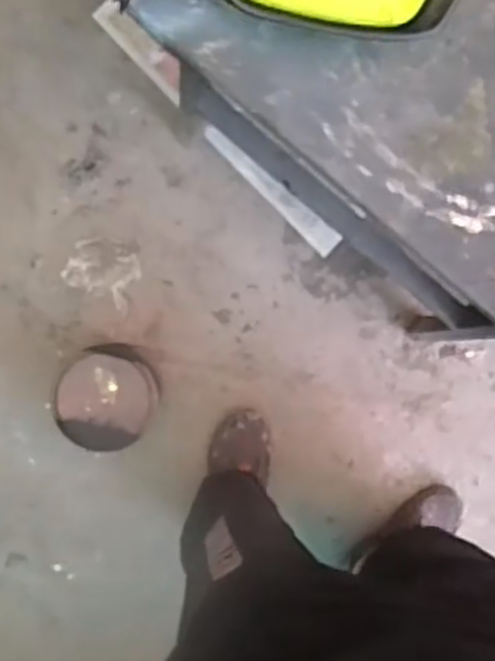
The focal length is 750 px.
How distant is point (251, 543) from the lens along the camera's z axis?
0.690 m

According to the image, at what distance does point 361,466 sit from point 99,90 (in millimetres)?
800

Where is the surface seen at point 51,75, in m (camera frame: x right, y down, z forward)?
(-0.330, -0.420, 1.298)

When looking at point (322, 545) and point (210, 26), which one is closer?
point (210, 26)

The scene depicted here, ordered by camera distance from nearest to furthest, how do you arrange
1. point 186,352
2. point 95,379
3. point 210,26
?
point 210,26
point 95,379
point 186,352

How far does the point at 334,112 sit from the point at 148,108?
2.151ft

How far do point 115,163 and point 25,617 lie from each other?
32.43 inches

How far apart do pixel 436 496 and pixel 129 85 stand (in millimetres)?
902

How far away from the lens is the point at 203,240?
134.7 centimetres

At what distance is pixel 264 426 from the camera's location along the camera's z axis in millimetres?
1334

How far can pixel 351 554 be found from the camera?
1.365 meters

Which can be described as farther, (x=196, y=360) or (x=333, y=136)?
(x=196, y=360)

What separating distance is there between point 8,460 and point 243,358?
454 millimetres

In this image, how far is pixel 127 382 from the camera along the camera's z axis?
3.731ft

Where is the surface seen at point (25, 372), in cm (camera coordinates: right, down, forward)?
(-39.0, 7.8, 130.1)

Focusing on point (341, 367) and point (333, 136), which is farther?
point (341, 367)

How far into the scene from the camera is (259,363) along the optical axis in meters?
1.363

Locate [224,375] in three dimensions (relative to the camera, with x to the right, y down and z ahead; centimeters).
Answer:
(-4.4, 8.7, 136.0)

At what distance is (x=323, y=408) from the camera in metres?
1.371

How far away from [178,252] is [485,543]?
75.8cm

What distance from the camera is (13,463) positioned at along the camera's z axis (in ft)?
4.238

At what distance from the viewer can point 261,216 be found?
52.88 inches

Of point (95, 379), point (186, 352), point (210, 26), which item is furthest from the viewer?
point (186, 352)
